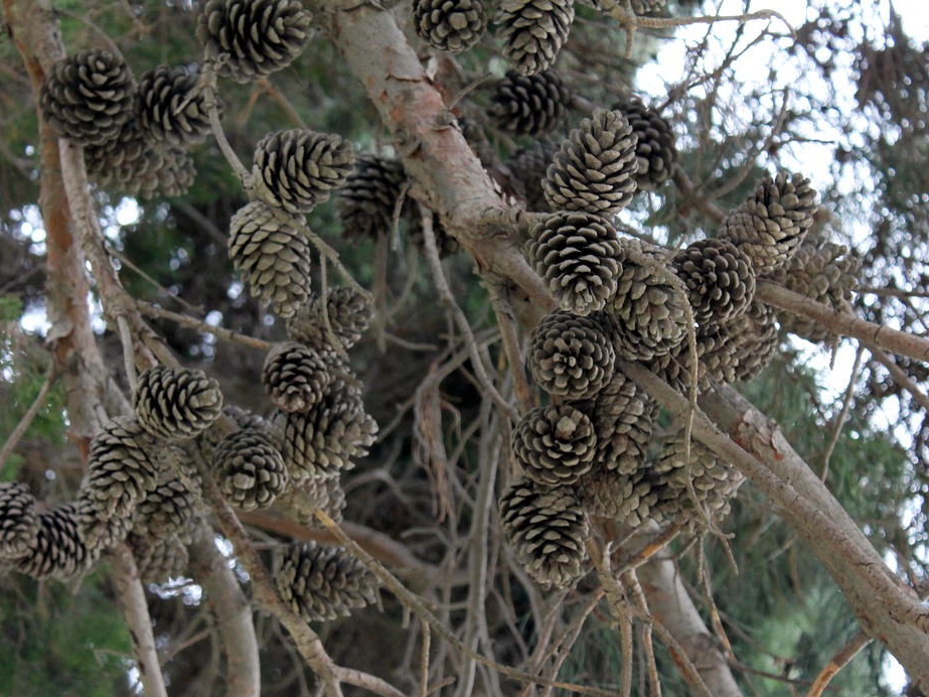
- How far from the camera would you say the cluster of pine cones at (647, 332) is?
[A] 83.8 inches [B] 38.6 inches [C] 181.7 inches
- [B] 38.6 inches
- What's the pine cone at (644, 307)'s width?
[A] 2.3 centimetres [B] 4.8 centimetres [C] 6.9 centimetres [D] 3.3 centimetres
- [B] 4.8 centimetres
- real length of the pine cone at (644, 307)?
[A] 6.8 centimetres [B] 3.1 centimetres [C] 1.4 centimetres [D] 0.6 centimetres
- [A] 6.8 centimetres
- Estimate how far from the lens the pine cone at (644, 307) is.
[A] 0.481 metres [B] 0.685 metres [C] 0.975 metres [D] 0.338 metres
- [C] 0.975 metres
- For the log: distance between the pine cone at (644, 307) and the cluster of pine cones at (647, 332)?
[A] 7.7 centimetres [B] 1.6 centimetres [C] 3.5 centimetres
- [B] 1.6 centimetres
